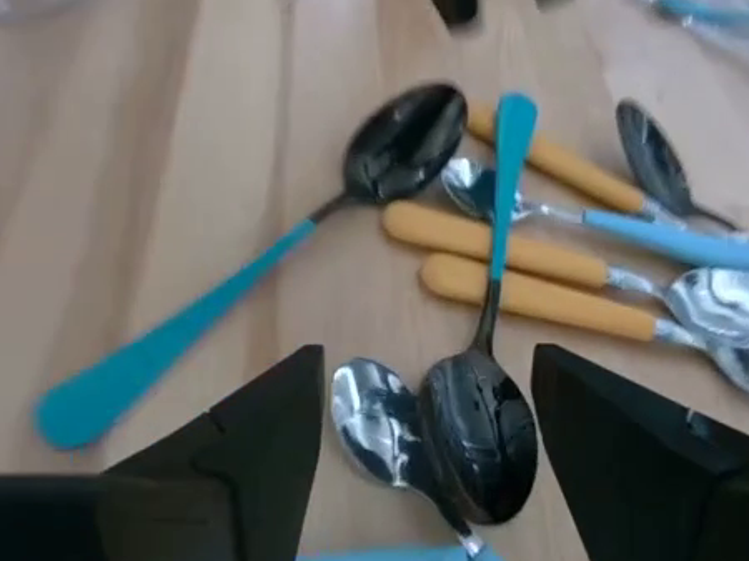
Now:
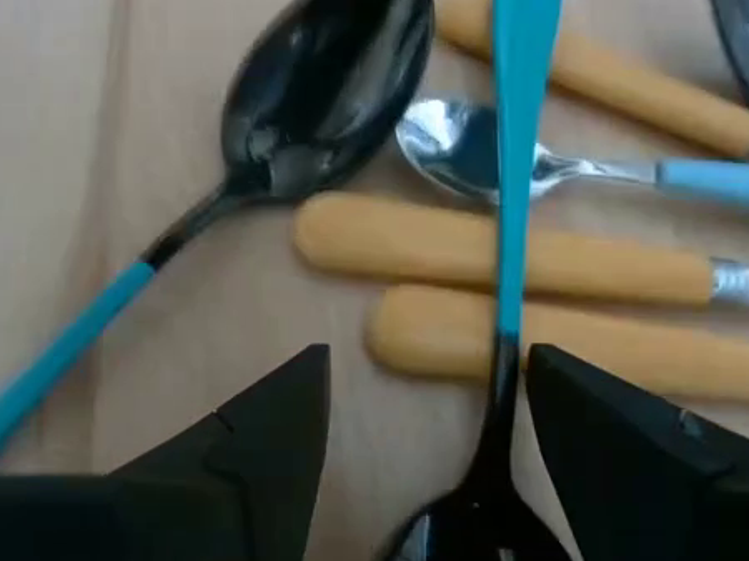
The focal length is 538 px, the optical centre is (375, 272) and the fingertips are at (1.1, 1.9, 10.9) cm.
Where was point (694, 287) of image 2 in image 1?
[597, 276]
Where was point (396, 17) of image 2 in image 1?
[449, 114]
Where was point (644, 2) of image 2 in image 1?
[583, 122]
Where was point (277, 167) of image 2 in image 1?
[377, 183]
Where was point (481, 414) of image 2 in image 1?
[477, 320]
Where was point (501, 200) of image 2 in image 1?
[495, 218]
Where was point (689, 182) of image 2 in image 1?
[601, 224]
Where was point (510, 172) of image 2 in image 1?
[501, 204]
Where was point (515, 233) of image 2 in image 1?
[501, 236]
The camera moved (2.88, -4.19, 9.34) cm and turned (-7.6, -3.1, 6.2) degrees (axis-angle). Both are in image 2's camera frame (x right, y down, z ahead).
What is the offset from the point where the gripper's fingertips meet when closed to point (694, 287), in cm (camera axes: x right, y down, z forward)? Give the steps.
Match in image 1: (597, 276)
Lens distortion: small
Corrected for the turn = (597, 276) rotated by (7.6, 3.1, -6.2) degrees = (630, 177)
Shift in y = 177 - 287 = -110 px
Pixels from centre = 177 - 272 = -95 px
Depth = (focal length * move down - pixels from centre * move ahead) / shift = (538 * (-4.19) - (-95) * 9.34) / (-110) = (-2254.22 - (-887.3)) / (-110) = -1366.92 / (-110) = 12.4 cm
Right of the camera = (x - centre x) * depth / focal length = (694 - 375) * 12.4 / 538 = 7.4 cm
Down from the camera = (y - centre y) * depth / focal length = (287 - 272) * 12.4 / 538 = 0.3 cm
From the fingertips = (right, down, depth) - fingertips = (7.4, 0.3, 12.4) - (1.1, 1.9, 10.9) = (6.3, -1.6, 1.5) cm
If I closed now, would that point be between the fingertips? no
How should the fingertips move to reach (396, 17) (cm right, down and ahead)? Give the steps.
Match in image 1: (449, 114)
Lens distortion: small
Corrected for the turn = (449, 114) rotated by (7.6, 3.1, -6.2) degrees = (461, 22)
Shift in x = 461 - 396 = 65 px
Pixels from centre = 461 - 375 = 86 px
Depth = (focal length * move right - pixels from centre * move ahead) / shift = (538 * 2.88 - 86 * 9.34) / 65 = (1549.44 - 803.24) / 65 = 746.2 / 65 = 11.5 cm
Right of the camera = (x - centre x) * depth / focal length = (396 - 375) * 11.5 / 538 = 0.4 cm
Down from the camera = (y - centre y) * depth / focal length = (17 - 272) * 11.5 / 538 = -5.5 cm
From the fingertips = (right, down, depth) - fingertips = (0.4, -5.5, 11.5) - (1.1, 1.9, 10.9) = (-0.7, -7.4, 0.6) cm
If I closed now, would that point be between the fingertips? no
